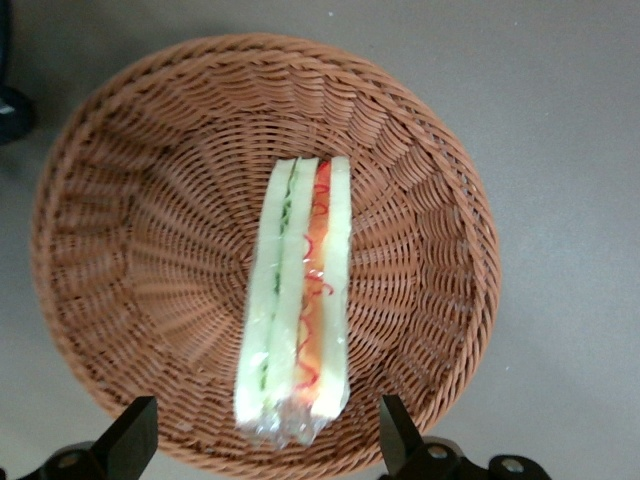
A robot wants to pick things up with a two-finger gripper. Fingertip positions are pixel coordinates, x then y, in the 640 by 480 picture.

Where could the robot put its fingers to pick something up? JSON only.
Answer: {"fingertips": [[216, 292], [379, 301]]}

